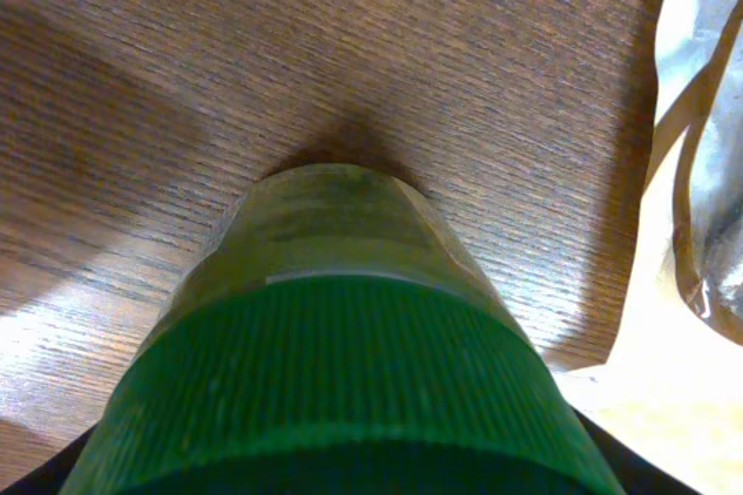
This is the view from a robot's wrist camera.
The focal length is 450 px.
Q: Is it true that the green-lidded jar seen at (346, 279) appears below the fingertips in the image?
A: No.
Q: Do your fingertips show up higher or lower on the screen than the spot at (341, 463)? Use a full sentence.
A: The fingertips are higher in the shot.
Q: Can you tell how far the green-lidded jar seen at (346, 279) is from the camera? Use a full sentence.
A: Judging by eye, the green-lidded jar seen at (346, 279) is 6.2 centimetres from the camera.
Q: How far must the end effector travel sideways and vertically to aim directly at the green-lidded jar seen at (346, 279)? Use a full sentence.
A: The planar move that aligns the end effector with the green-lidded jar seen at (346, 279) is 0.1 centimetres left and 4.1 centimetres up.
